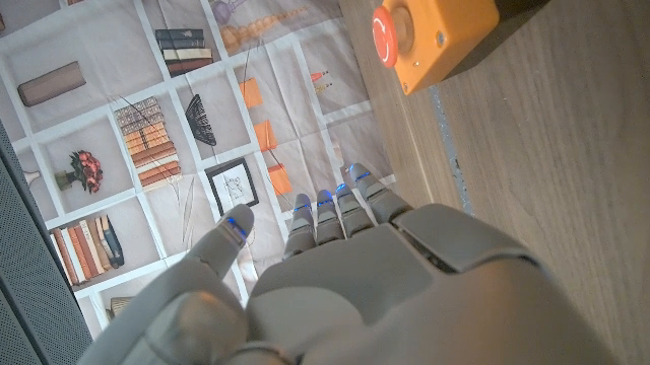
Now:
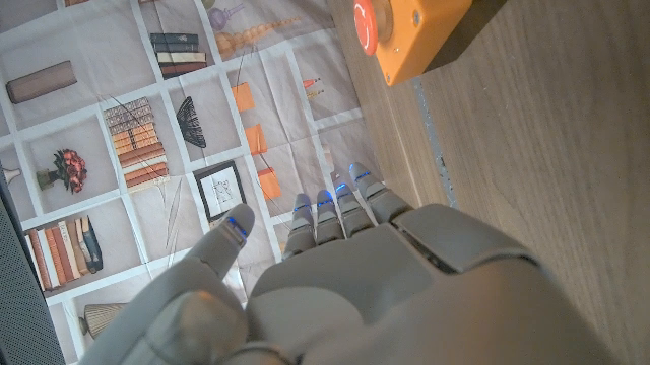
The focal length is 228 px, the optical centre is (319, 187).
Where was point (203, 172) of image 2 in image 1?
[214, 170]
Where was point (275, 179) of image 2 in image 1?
[285, 175]
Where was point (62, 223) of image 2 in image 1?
[83, 222]
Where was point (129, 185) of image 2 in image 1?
[144, 184]
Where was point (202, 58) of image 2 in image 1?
[208, 54]
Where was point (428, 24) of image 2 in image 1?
[452, 45]
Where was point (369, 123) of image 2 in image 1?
[378, 116]
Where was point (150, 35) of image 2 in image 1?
[155, 32]
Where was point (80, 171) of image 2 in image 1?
[96, 172]
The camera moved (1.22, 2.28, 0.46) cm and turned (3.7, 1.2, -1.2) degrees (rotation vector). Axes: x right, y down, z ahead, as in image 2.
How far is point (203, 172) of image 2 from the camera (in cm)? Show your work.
In image 1: (214, 170)
Lens distortion: small
With the camera's turn undone = (214, 170) rotated by (-3.7, -1.2, 1.2) degrees = (209, 182)
Shift in y = 182 - 172 = 10 px
Pixels from centre = 182 - 187 = -5 px
Depth = (focal length * move down - pixels from centre * move ahead) / shift = (228 * 2.28 - (-5) * 0.46) / 10 = (519.84 - (-2.3)) / 10 = 522.14 / 10 = 52.2 cm
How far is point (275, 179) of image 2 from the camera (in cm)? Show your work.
In image 1: (285, 175)
Lens distortion: small
With the camera's turn undone = (285, 175) rotated by (-3.7, -1.2, 1.2) degrees = (280, 189)
Shift in y = 189 - 179 = 10 px
Pixels from centre = 189 - 187 = 2 px
Depth = (focal length * move down - pixels from centre * move ahead) / shift = (228 * 2.28 - 2 * 0.46) / 10 = (519.84 - 0.92) / 10 = 518.92 / 10 = 51.9 cm
